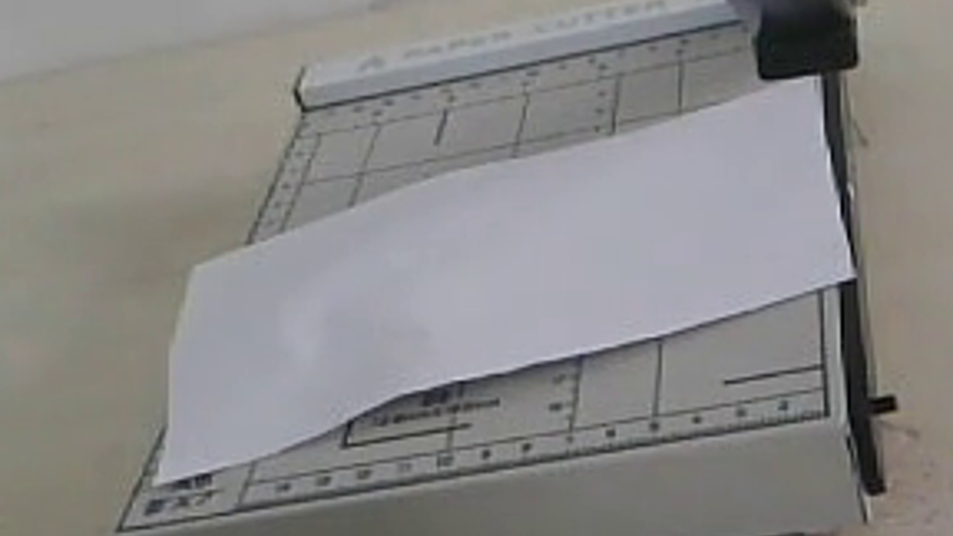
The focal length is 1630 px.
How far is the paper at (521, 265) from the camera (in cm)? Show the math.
Real size ≈ 18.3 cm
Edges: (170, 371), (830, 173)
Size in the image = √((830 - 170)² + (371 - 173)²) = 689 px
Depth = focal length × real size / size in the image = 1630 × 18.3 / 689 = 43.3 cm
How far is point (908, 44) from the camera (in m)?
0.561
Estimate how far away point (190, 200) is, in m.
0.604
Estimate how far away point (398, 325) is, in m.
0.424
